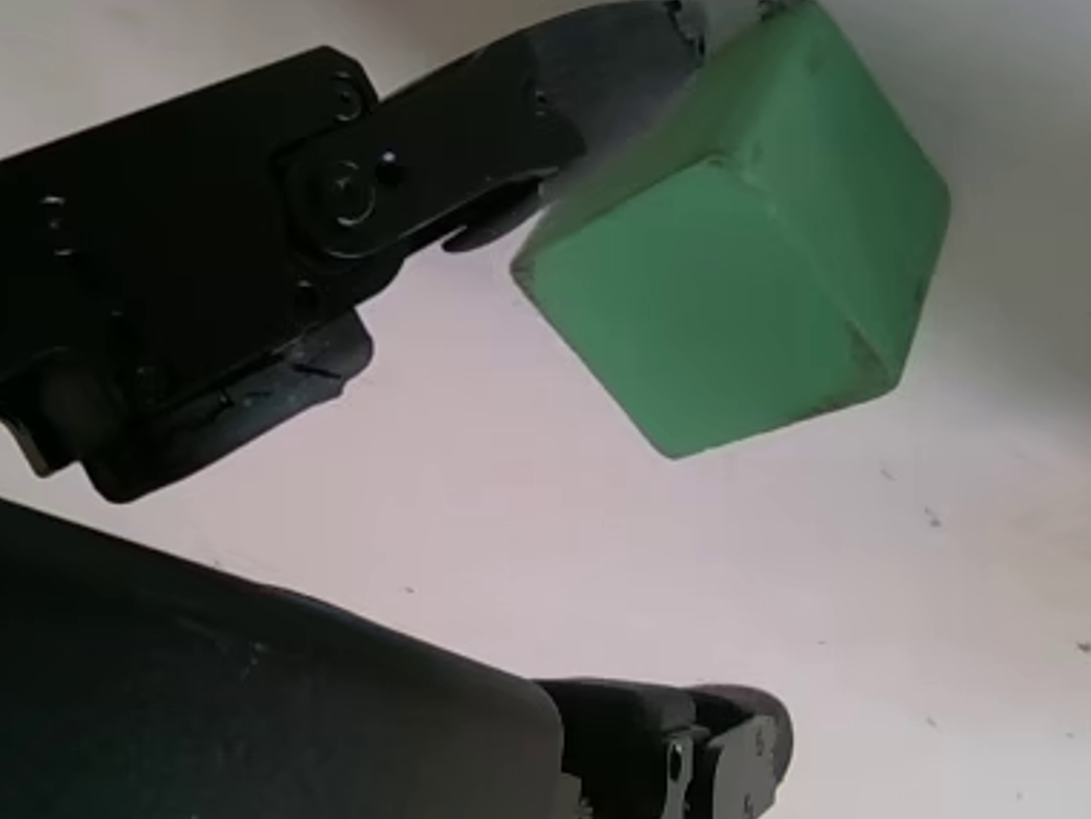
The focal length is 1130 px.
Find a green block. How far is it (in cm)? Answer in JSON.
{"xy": [731, 253], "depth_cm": 16.6}
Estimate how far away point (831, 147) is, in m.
0.173
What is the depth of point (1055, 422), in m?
0.218
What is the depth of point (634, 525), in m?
0.299
